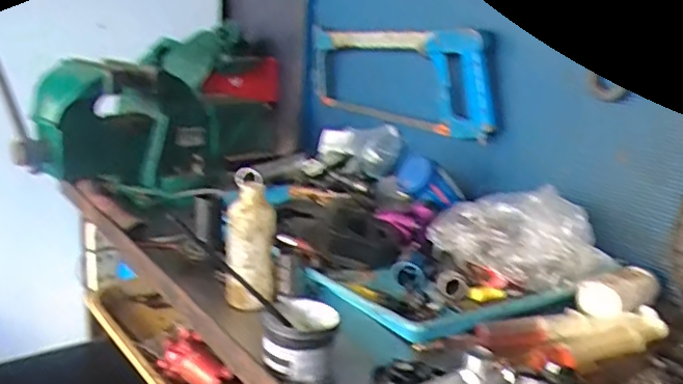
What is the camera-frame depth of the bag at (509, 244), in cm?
64.8
